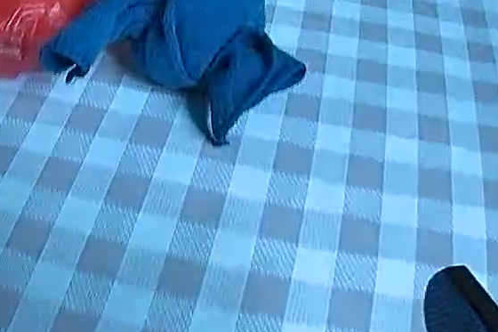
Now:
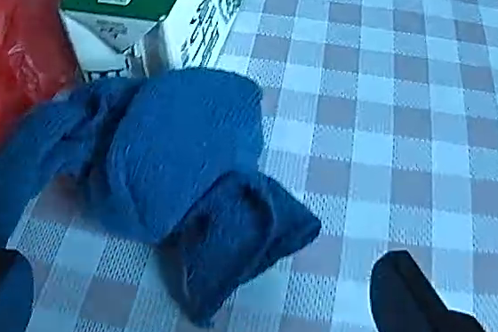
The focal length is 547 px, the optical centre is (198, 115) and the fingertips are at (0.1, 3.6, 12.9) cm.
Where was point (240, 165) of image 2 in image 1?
[250, 26]
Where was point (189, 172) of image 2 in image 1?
[217, 28]
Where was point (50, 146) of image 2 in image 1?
[121, 10]
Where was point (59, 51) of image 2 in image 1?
out of view
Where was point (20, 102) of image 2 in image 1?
out of view
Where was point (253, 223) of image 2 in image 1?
[260, 63]
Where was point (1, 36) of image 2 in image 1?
out of view
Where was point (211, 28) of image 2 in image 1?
out of view
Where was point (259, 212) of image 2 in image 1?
[264, 56]
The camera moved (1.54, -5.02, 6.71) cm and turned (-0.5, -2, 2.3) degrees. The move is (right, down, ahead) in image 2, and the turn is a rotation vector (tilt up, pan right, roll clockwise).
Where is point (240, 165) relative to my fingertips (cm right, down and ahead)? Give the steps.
Match in image 1: (250, 26)
Lens distortion: small
Without the rotation = (250, 26) rotated by (0.5, 2, -2.3) degrees = (266, 18)
Disparity in y = 18 - 165 = -147 px
Pixels from centre = 18 - 115 = -97 px
Depth = (focal length × move down - pixels from centre × move ahead) / disparity = (547 × (-5.02) - (-97) × 6.71) / (-147) = (-2745.94 - (-650.87)) / (-147) = -2095.07 / (-147) = 14.3 cm
Right of the camera = (x - centre x) × depth / focal length = (240 - 198) × 14.3 / 547 = 1.1 cm
Down from the camera = (y - centre y) × depth / focal length = (165 - 115) × 14.3 / 547 = 1.3 cm
From the fingertips = (right, down, depth) - fingertips = (1.1, 1.3, 14.3) - (0.1, 3.6, 12.9) = (1.0, -2.3, 1.4) cm
Would the fingertips close on that exact spot? no
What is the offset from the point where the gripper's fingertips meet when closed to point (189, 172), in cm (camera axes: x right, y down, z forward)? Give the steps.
Match in image 1: (217, 28)
Lens distortion: small
Without the rotation = (217, 28) rotated by (0.5, 2, -2.3) degrees = (233, 22)
Disparity in y = 22 - 172 = -150 px
Pixels from centre = 22 - 115 = -93 px
Depth = (focal length × move down - pixels from centre × move ahead) / disparity = (547 × (-5.02) - (-93) × 6.71) / (-150) = (-2745.94 - (-624.03)) / (-150) = -2121.91 / (-150) = 14.1 cm
Right of the camera = (x - centre x) × depth / focal length = (189 - 198) × 14.1 / 547 = -0.2 cm
Down from the camera = (y - centre y) × depth / focal length = (172 - 115) × 14.1 / 547 = 1.5 cm
From the fingertips = (right, down, depth) - fingertips = (-0.2, 1.5, 14.1) - (0.1, 3.6, 12.9) = (-0.3, -2.1, 1.2) cm
Would the fingertips close on that exact spot? no
